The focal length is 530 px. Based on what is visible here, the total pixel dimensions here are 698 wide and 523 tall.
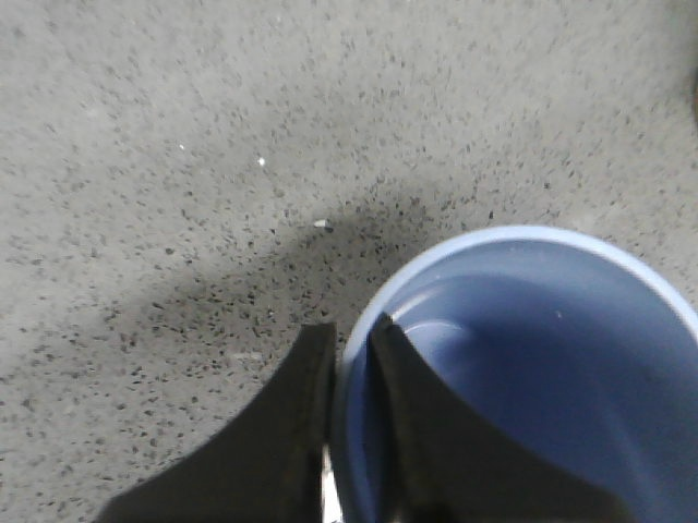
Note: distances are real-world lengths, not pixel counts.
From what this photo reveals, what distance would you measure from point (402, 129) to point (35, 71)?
0.508ft

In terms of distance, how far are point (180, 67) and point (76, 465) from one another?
161mm

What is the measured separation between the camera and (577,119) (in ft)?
0.808

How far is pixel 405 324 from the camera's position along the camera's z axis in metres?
0.189

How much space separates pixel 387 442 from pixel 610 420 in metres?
0.089

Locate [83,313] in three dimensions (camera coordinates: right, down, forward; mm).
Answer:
(-101, 29, 205)

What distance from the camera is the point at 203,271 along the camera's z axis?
213mm

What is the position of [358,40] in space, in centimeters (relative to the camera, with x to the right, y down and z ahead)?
(0.4, -8.9, 24.2)

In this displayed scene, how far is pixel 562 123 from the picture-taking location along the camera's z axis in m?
0.245

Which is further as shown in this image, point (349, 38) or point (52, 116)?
point (349, 38)

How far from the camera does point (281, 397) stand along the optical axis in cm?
8.7

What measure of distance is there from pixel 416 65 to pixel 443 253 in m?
0.141

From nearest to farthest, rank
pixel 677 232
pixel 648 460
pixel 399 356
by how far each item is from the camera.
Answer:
pixel 399 356 → pixel 648 460 → pixel 677 232

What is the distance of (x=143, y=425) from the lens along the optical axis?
199 millimetres

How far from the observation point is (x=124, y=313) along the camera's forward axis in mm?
207

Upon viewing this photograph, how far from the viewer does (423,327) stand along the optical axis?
0.190 meters

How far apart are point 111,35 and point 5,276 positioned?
108 mm

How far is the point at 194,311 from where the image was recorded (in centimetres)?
21.0

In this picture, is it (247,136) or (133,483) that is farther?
(247,136)

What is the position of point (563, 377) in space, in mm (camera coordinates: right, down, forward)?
(63, 42, 160)

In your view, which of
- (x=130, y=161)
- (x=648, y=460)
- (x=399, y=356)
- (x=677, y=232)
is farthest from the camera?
(x=677, y=232)

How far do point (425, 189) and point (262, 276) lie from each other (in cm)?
7.9

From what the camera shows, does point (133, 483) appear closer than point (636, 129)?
Yes
